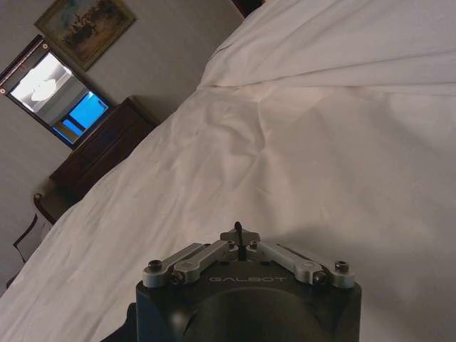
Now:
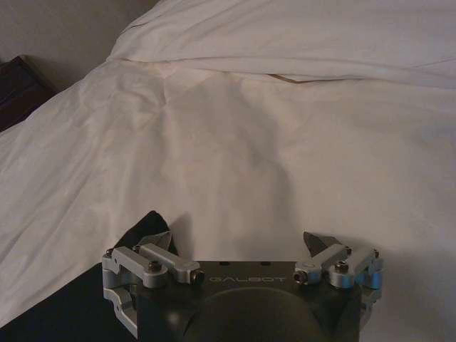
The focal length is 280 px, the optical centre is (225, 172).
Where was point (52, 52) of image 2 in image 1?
[154, 89]
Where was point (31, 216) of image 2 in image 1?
[113, 292]
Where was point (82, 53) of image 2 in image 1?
[178, 85]
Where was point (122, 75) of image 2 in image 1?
[210, 104]
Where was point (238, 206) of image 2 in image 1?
out of view
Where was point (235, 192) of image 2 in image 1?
out of view
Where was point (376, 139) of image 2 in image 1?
out of view
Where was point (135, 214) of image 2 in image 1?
out of view
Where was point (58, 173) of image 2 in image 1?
[143, 232]
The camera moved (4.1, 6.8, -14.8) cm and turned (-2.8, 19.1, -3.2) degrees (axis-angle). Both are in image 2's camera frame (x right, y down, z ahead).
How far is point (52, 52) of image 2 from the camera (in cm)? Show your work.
Same point in image 1: (154, 89)
Lens distortion: small
With the camera's turn undone = (154, 89) rotated by (2.8, -19.1, 3.2) degrees = (45, 52)
Parallax in x = 45 − 52 = -7 px, too small to triangulate
Depth by eye ≈ 284.5 cm
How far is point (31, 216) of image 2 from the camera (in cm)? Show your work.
Same point in image 1: (113, 292)
Lens distortion: small
With the camera's turn undone = (113, 292) rotated by (2.8, -19.1, 3.2) degrees = (-21, 291)
Parallax in y = 291 − 216 = 75 px
Pixels from centre = 291 − 172 = 119 px
Depth = (focal length × move down − pixels from centre × move ahead) ÷ parallax = (280 × 6.8 − 119 × (-14.8)) ÷ 75 = (1904 − (-1761.2)) ÷ 75 = 3665.2 ÷ 75 = 48.9 cm
